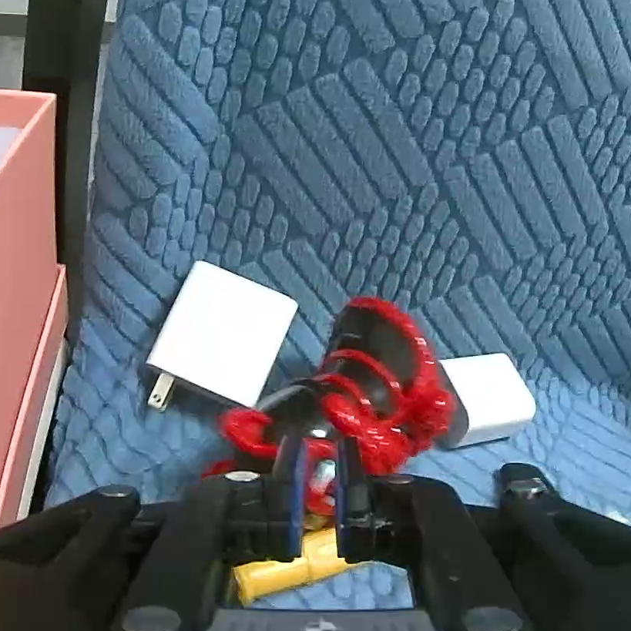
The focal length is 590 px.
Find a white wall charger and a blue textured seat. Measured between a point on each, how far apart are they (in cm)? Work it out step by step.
White wall charger: pixel (219, 338), depth ≈ 24.1 cm
Blue textured seat: pixel (524, 88), depth ≈ 20.9 cm
Gap in the image plane ≈ 15.8 cm
Depth gap = 24.1 - 20.9 = 3.2 cm
Distance = √(gap in the image plane² + depth gap²) = √(15.8² + 3.2²) = 16.1 cm
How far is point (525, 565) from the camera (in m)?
0.079
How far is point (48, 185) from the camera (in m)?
0.197
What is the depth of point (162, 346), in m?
0.236
